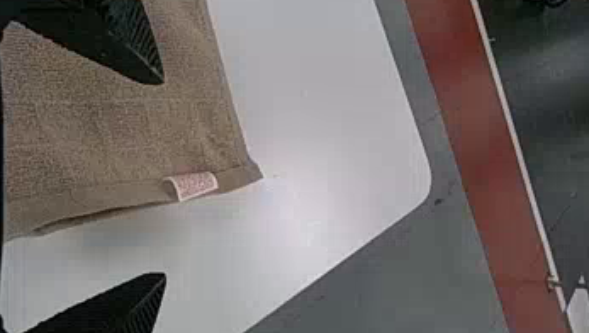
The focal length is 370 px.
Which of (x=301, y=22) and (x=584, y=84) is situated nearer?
(x=301, y=22)

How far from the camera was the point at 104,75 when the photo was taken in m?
0.244

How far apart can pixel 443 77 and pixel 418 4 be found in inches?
17.03

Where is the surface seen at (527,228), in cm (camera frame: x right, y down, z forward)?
(162.8, 43.4, 248.2)

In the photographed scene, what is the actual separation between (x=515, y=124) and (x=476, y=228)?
1054 millimetres

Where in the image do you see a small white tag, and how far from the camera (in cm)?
[192, 186], 25.4 cm

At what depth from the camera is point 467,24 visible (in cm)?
241.4

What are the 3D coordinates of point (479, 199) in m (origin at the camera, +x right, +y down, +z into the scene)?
(1.103, 0.198, 2.138)

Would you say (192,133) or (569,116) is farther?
(569,116)

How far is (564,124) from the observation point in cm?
338.2

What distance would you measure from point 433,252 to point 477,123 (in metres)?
0.982

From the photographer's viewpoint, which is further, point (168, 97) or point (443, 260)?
point (443, 260)

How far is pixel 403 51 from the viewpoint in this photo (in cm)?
188.1

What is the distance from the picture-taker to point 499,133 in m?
2.450

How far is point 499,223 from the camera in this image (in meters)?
2.243

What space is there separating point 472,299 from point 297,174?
1.990 metres

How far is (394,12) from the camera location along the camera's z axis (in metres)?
1.896

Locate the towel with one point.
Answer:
(114,118)

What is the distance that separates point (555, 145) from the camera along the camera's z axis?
3.136m
